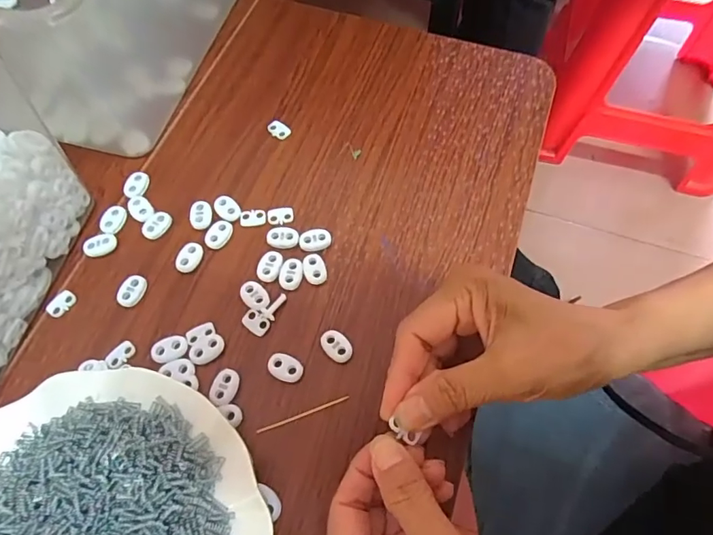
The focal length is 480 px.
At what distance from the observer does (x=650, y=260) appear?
93.7 cm

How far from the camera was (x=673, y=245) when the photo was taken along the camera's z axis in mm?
929

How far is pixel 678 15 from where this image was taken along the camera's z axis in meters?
1.038

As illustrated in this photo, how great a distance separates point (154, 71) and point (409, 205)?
0.831 ft

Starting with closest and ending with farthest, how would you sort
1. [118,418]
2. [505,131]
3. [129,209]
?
[118,418] < [129,209] < [505,131]

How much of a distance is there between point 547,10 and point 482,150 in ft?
1.589

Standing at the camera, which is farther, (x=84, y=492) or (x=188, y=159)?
(x=188, y=159)

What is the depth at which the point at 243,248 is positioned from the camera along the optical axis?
0.343 metres

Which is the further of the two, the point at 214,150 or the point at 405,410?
the point at 214,150

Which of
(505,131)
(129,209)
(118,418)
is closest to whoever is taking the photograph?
(118,418)

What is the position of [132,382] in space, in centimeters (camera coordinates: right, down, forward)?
(-13.3, 6.8, 28.3)

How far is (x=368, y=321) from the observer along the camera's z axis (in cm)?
31.8

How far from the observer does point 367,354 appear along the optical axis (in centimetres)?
30.8

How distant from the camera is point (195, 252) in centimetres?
33.7

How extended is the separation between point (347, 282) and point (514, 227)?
0.129m

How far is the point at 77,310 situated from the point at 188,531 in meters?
0.168

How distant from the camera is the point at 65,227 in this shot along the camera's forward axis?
0.336m

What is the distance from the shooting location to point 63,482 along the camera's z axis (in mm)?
253

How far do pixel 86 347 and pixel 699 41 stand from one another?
133.3cm

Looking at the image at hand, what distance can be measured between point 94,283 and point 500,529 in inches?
14.57

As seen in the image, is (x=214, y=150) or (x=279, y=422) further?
(x=214, y=150)

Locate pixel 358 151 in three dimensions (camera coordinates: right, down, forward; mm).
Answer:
(2, -92, 379)

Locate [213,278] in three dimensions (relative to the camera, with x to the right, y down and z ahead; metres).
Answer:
(-0.100, 0.007, 0.333)
